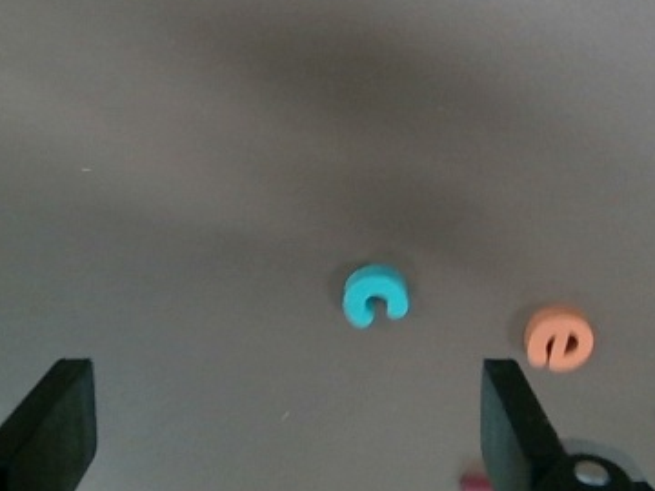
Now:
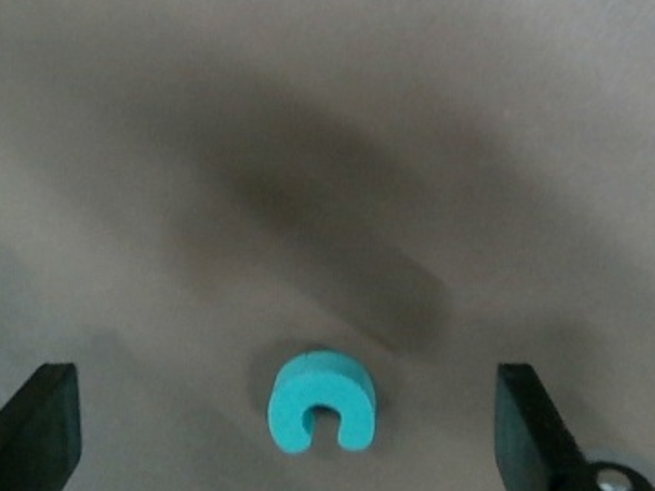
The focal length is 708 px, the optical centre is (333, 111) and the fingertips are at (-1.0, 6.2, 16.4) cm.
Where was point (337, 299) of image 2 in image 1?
[373, 215]
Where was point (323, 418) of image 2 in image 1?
[377, 303]
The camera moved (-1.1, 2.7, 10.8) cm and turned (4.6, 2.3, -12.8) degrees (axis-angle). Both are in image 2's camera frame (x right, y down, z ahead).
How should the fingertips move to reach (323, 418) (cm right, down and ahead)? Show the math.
In image 1: (377, 303)
Lens distortion: small
With the camera's turn undone = (377, 303) rotated by (-4.6, -2.3, 12.8) degrees = (298, 367)
Parallax in y = 367 - 418 = -51 px
Pixels from centre = 367 - 111 = 256 px
Depth = (focal length × move down - pixels from centre × move ahead) / parallax = (708 × 2.7 - 256 × 10.8) / (-51) = (1911.6 - 2764.8) / (-51) = -853.2 / (-51) = 16.7 cm
Right of the camera = (x - centre x) × depth / focal length = (323 - 333) × 16.7 / 708 = -0.2 cm
Down from the camera = (y - centre y) × depth / focal length = (418 - 111) × 16.7 / 708 = 7.2 cm
Offset = (right, down, depth) - fingertips = (-0.2, 7.2, 16.7) - (-1.0, 6.2, 16.4) = (0.8, 1.0, 0.3) cm
If I closed now, would that point be between the fingertips? maybe
